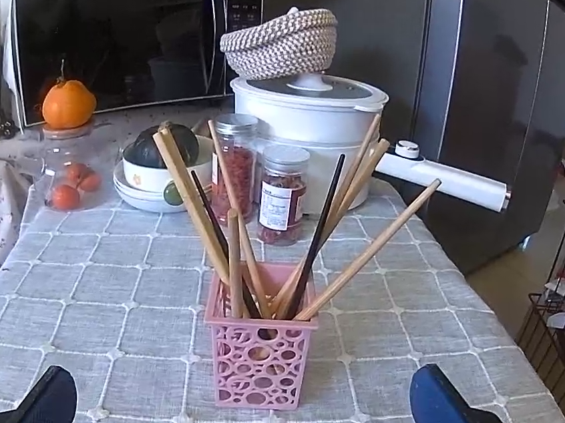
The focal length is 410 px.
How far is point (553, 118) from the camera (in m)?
0.889
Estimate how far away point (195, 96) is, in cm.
73.5
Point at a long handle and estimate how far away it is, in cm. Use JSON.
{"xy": [373, 249], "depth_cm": 25.6}
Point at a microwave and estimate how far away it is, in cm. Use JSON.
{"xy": [139, 33], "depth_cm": 61.7}
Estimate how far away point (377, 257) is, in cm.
52.9
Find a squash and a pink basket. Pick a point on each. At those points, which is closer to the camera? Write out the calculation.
Squash: pixel (143, 153), depth ≈ 58.3 cm
Pink basket: pixel (258, 357), depth ≈ 29.7 cm
Comparison: 29.7 < 58.3
Answer: pink basket
